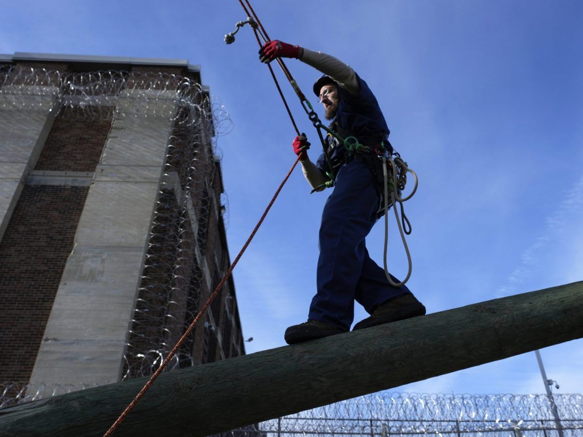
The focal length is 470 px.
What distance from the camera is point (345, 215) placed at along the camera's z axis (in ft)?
8.87

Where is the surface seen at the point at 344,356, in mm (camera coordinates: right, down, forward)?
(195, 500, 1689)

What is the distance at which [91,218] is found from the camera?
1135 cm

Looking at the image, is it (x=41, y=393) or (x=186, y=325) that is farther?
(x=186, y=325)

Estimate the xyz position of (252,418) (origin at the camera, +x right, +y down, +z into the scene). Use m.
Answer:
(-0.13, 0.69, 1.64)

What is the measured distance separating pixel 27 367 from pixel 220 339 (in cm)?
843

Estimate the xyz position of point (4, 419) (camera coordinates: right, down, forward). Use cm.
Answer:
(-94, 66, 159)

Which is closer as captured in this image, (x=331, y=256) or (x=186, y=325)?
(x=331, y=256)

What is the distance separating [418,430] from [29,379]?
25.1 feet

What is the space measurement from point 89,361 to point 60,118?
791 cm

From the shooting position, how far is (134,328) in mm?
9929

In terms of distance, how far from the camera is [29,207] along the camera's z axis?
39.3ft

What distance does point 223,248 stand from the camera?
2032 centimetres

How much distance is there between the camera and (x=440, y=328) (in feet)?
5.65

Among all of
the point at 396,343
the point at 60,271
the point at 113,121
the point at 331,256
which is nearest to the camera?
the point at 396,343

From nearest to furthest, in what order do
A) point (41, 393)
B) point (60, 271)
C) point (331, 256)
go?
point (331, 256)
point (41, 393)
point (60, 271)

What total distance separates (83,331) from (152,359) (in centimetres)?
150

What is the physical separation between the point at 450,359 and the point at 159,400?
104cm

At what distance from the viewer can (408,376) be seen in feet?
5.58

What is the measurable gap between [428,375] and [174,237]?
34.5 feet

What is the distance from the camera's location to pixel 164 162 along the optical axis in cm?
1228

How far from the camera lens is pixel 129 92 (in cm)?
1347
